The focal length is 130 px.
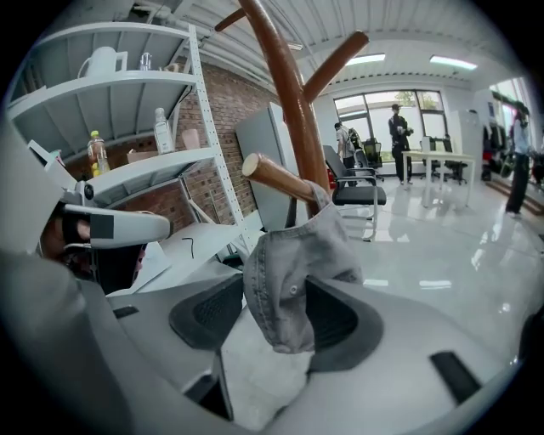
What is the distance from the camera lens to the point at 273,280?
3.80 inches

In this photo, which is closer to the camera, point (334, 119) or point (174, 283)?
point (174, 283)

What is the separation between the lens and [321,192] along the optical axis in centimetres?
12.0

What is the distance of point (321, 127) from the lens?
127.41 inches

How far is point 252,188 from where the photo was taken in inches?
67.32

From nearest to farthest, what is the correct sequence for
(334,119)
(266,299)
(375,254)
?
(266,299)
(375,254)
(334,119)

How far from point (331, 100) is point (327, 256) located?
451.9cm

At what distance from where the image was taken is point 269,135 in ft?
3.95

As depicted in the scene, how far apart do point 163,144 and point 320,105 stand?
4.29 metres

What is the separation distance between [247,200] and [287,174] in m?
1.60

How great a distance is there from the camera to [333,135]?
10.406 feet

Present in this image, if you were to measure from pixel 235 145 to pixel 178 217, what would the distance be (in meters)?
1.07

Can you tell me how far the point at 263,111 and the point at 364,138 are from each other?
3472 millimetres

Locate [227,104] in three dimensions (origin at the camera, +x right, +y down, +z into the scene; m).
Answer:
(-0.586, -1.431, 1.301)

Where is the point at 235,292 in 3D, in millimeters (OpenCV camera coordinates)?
(-29, 61, 89)

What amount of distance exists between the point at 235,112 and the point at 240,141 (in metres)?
0.51

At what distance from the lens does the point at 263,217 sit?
1.75 m

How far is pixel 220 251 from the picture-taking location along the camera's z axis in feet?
3.98

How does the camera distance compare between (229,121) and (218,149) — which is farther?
(229,121)

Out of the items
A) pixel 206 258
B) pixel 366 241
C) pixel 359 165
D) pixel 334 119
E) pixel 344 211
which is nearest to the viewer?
pixel 206 258

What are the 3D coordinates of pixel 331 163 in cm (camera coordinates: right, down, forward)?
(55.1, -47.9, 109.1)

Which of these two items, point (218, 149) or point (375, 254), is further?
point (375, 254)

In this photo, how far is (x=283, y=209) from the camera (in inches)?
59.67
